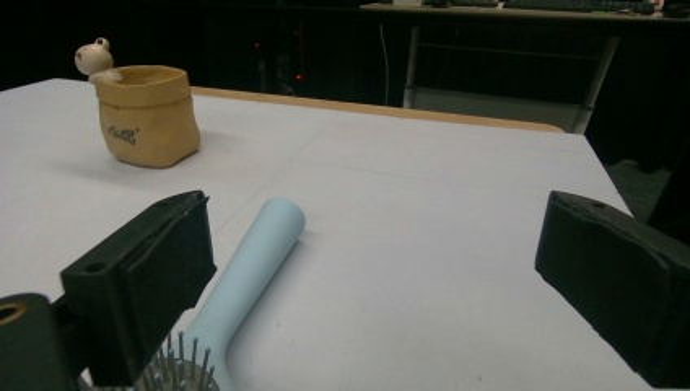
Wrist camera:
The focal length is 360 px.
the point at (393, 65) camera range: 170 cm
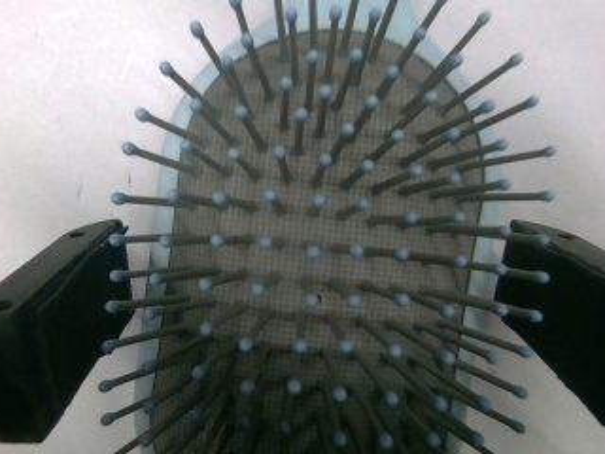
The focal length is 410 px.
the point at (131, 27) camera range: 10 cm
